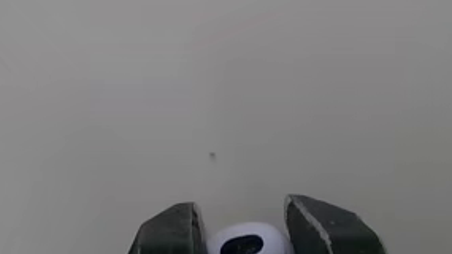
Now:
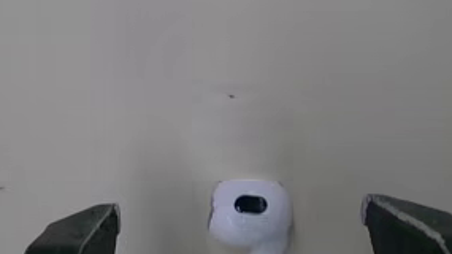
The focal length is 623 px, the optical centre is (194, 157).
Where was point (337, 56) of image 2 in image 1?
[354, 163]
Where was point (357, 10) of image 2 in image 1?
[376, 112]
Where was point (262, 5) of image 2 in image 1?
[270, 105]
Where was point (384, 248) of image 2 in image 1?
on the gripper
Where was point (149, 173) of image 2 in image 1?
out of view
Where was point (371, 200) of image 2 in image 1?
on the gripper
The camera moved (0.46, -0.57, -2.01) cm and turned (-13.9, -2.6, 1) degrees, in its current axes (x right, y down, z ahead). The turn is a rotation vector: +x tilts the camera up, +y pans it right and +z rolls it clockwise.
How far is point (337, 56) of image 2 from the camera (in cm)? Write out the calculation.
Same point in image 1: (354, 163)
Lens distortion: small
Corrected for the turn = (354, 163) rotated by (13.9, 2.6, -1) degrees = (388, 5)
Shift in x = 388 - 337 = 51 px
Pixels from centre = 388 - 194 = 194 px
Depth = (focal length × move right - pixels from centre × move ahead) / shift = (623 × 0.46 - 194 × (-2.01)) / 51 = (286.58 - (-389.94)) / 51 = 676.52 / 51 = 13.3 cm
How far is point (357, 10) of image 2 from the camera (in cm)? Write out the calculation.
Same point in image 1: (376, 112)
Lens distortion: small
Corrected for the turn = (376, 112) rotated by (13.9, 2.6, -1) degrees = (415, -51)
Shift in y = -51 - 10 = -61 px
Pixels from centre = -51 - 157 = -208 px
Depth = (focal length × move down - pixels from centre × move ahead) / shift = (623 × (-0.57) - (-208) × (-2.01)) / (-61) = (-355.11 - 418.08) / (-61) = -773.19 / (-61) = 12.7 cm
